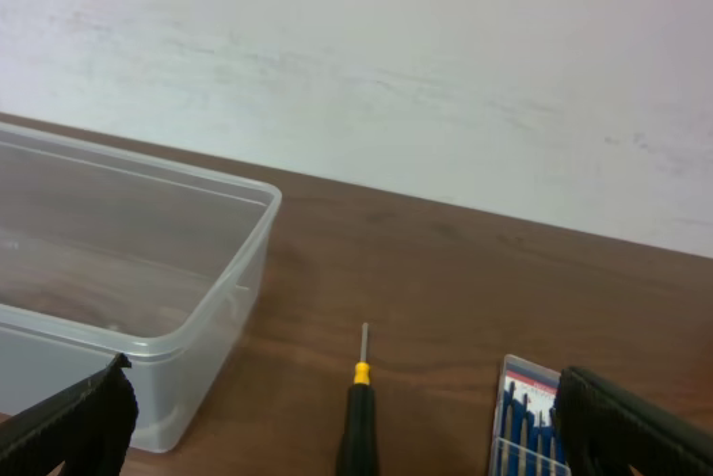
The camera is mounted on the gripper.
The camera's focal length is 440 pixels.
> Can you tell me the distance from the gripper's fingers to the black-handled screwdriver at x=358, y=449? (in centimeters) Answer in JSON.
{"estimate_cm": 19.2}
